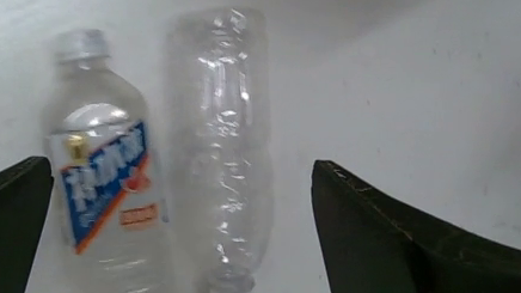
Say whether the bottle located at (x=102, y=153) is less than 18 cm from the pincer tips. Answer: yes
